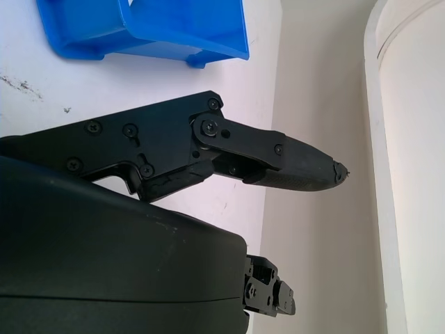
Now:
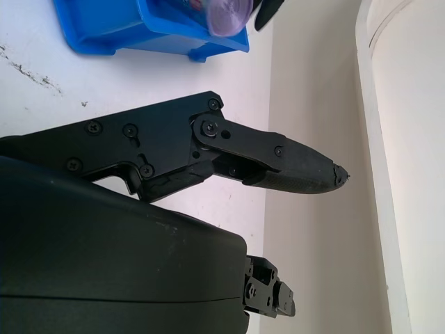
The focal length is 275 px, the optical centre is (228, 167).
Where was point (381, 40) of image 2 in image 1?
[390, 50]
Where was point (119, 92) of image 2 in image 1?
[107, 98]
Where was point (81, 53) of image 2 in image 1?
[66, 58]
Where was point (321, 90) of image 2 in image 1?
[327, 99]
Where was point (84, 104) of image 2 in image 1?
[67, 110]
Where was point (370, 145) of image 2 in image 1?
[374, 158]
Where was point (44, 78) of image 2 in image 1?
[22, 83]
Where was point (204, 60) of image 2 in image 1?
[202, 66]
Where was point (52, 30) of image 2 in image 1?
[35, 33]
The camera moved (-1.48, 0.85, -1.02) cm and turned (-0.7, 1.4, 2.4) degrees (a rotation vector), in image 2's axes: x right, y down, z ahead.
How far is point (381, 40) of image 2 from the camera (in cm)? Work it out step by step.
Match in image 1: (390, 50)
Lens distortion: small
Corrected for the turn = (390, 50) rotated by (0.7, -1.4, -2.4) degrees = (377, 41)
Disparity in x = 377 − 381 = -4 px, too small to triangulate
Depth ≈ 71.4 cm
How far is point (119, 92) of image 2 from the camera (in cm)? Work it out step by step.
Match in image 1: (107, 98)
Lens distortion: small
Corrected for the turn = (107, 98) rotated by (0.7, -1.4, -2.4) degrees = (96, 99)
Disparity in x = 96 − 119 = -23 px
Pixels from centre = 96 − 228 = -132 px
Depth = (focal length × move right − pixels from centre × move ahead) / disparity = (275 × (-1.48) − (-132) × (-1.02)) / (-23) = (-407 − 134.64) / (-23) = -541.64 / (-23) = 23.5 cm
